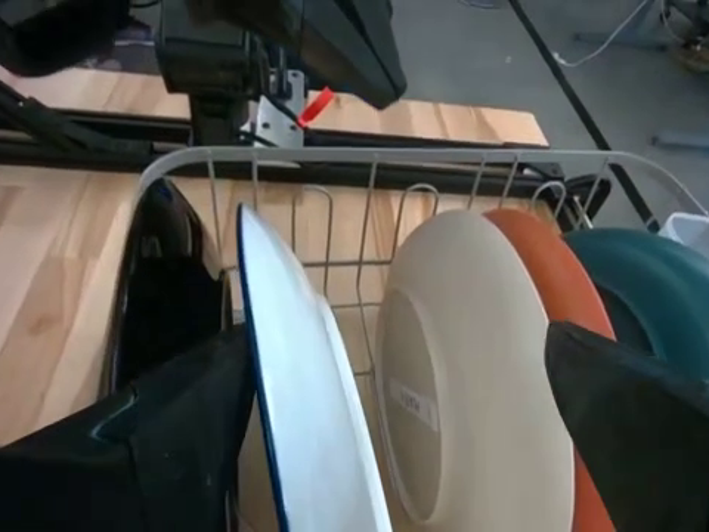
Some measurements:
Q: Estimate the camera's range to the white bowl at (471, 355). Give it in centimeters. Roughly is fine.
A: 19 centimeters.
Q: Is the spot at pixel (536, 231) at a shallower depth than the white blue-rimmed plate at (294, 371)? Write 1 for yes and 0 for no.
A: 0
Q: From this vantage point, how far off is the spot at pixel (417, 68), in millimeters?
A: 2458 millimeters.
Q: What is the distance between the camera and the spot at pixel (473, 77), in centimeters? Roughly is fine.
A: 248 centimeters.
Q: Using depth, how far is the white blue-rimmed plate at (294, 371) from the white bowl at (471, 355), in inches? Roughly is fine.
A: 5 inches.
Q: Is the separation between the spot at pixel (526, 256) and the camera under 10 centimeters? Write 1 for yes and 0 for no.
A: 0
